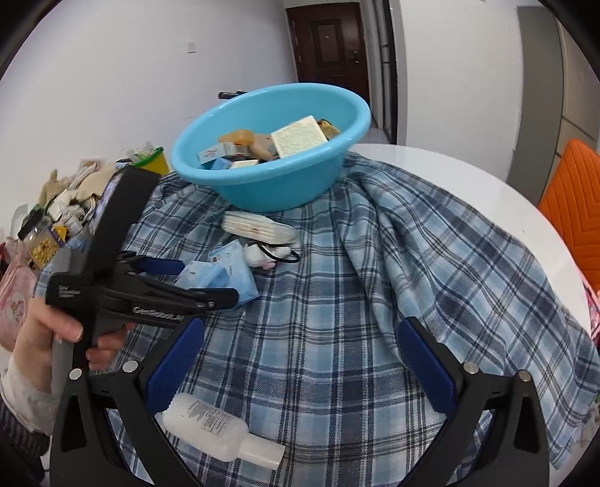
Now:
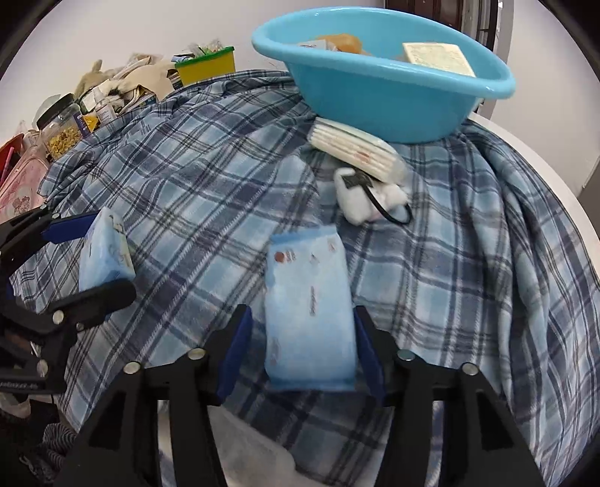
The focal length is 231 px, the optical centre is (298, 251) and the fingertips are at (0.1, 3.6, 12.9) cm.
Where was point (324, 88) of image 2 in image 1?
[228, 192]
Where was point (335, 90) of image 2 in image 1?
[235, 192]
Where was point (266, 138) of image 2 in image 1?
[198, 237]
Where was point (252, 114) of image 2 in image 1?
[186, 215]
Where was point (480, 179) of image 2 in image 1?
[354, 213]
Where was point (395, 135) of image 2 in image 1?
[289, 203]
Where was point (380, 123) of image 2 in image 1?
[272, 199]
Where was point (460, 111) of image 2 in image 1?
[329, 171]
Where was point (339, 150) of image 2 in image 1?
[241, 230]
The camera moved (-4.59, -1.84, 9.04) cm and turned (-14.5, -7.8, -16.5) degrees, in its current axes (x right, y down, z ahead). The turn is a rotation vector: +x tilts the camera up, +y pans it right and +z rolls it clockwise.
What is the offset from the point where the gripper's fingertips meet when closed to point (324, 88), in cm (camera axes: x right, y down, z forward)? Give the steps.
In image 1: (228, 192)
Lens distortion: too large to triangulate
Depth ≈ 17.0 cm
Right of the camera ≈ 2.3 cm
Down from the camera ≈ -14.8 cm
From the fingertips = (right, down, depth) - fingertips = (2.3, -14.8, 17.0) - (0.1, 3.6, 12.9) = (2.2, -18.4, 4.1) cm
Would the fingertips close on that exact spot? no
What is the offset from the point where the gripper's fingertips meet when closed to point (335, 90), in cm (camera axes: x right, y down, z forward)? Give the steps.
In image 1: (235, 192)
Lens distortion: too large to triangulate
Depth ≈ 16.6 cm
Right of the camera ≈ 3.2 cm
Down from the camera ≈ -14.2 cm
From the fingertips = (right, down, depth) - fingertips = (3.2, -14.2, 16.6) - (0.1, 3.6, 12.9) = (3.1, -17.8, 3.7) cm
Would the fingertips close on that exact spot? no
